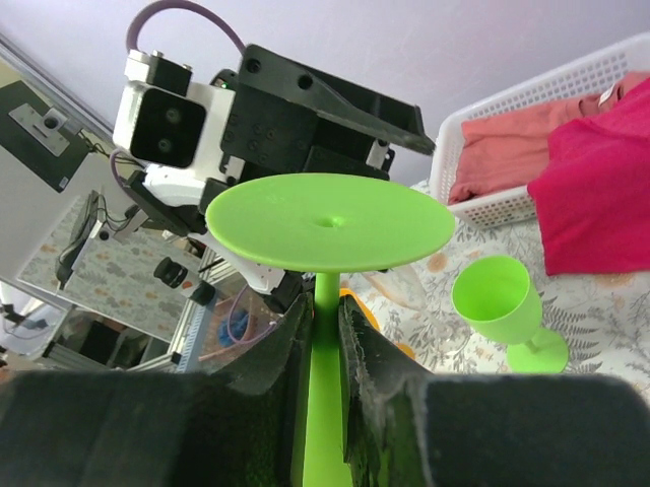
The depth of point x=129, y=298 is 2514 mm.
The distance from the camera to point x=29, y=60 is 797 mm.
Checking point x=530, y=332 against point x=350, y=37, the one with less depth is point x=530, y=332.
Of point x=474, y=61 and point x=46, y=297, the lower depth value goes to point x=474, y=61.
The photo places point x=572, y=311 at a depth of 516 mm.
